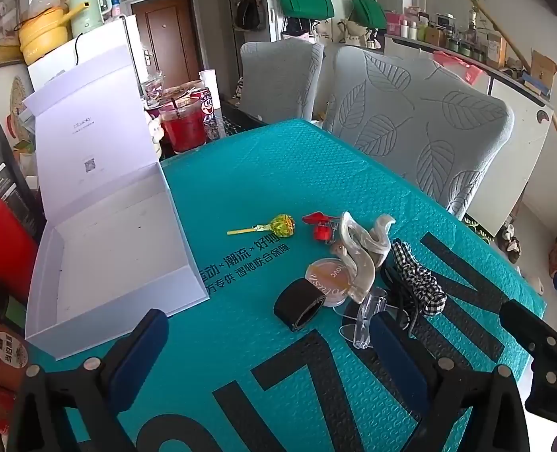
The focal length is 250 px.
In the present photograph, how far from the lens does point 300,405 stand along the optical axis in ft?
0.523

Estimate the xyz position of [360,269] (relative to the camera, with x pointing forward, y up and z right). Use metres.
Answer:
(0.203, -0.037, 0.072)

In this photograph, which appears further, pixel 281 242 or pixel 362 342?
pixel 281 242

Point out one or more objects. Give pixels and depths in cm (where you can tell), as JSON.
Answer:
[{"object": "lollipop", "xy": [267, 227], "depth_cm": 28.1}, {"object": "red drink cup", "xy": [184, 127], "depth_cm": 42.5}, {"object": "black ring", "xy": [299, 304]}, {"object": "round compact", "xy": [326, 282], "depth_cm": 22.7}, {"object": "white open box", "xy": [108, 250], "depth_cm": 28.3}, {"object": "teal mat", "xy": [267, 178], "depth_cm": 36.8}]

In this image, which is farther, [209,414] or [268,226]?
[268,226]

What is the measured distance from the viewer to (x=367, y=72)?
47.0 cm

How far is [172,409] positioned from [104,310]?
108 mm

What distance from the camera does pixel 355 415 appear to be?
149 mm

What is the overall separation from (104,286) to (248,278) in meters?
0.187

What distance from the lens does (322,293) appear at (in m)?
0.196

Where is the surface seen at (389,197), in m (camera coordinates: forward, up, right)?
(0.326, 0.043, 0.161)

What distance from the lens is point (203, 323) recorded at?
21.5cm

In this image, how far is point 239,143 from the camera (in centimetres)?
44.0

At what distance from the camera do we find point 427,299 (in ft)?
0.625

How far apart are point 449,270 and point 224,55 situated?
3.409 metres

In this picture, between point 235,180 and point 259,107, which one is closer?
point 235,180

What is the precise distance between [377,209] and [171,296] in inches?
10.83

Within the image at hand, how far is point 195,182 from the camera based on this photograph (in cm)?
37.5
